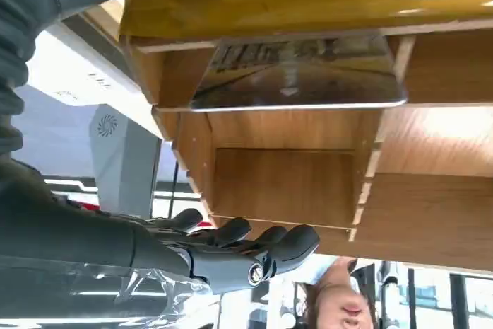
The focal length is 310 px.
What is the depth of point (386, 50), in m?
0.087
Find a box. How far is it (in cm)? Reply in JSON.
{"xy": [293, 176], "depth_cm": 21.0}
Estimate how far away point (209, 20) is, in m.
0.108
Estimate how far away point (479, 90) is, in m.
0.108
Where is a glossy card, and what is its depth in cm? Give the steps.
Position in the image: (293, 71)
Endpoints: (204, 73), (393, 68)
Size in the image = √((393 - 204)² + (73 - 68)²) = 189 px
Actual size ≈ 5.4 cm
Distance = focal length × actual size / size in the image = 310 × 5.4 / 189 = 8.9 cm
